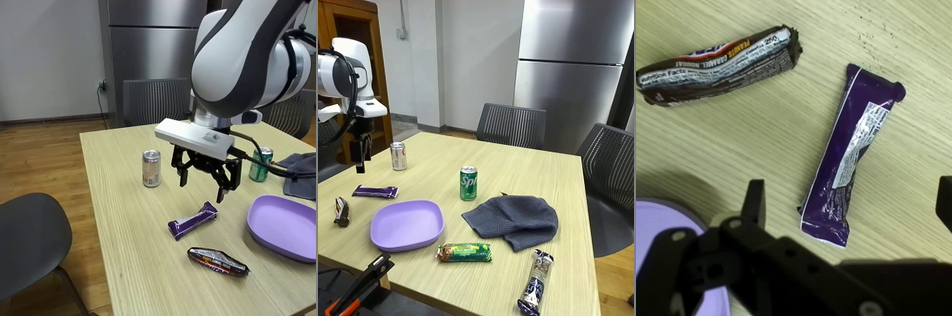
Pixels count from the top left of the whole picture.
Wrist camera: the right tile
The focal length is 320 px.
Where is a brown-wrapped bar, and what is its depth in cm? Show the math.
Pixel: (718, 66)
Opposite edges: (641, 93), (800, 44)
Span in pixels = √((800 − 641)² + (93 − 44)²) = 166 px
Actual span ≈ 12.1 cm
Depth = focal length × actual span / span in pixels = 320 × 12.1 / 166 = 23.3 cm
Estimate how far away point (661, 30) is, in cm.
24.5
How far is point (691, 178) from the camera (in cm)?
27.8
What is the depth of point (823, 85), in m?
0.255
